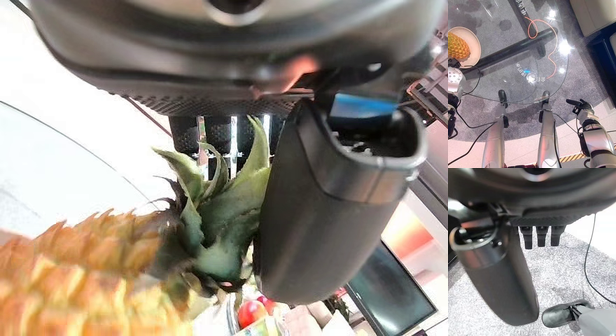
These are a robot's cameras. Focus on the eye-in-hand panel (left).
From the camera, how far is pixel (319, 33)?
4.2 cm
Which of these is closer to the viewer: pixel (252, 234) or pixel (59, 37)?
Pixel (59, 37)
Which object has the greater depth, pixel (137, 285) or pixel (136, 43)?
Pixel (137, 285)
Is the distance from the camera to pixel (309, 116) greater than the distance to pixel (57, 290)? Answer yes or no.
No
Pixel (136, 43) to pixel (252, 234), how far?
7.7 cm
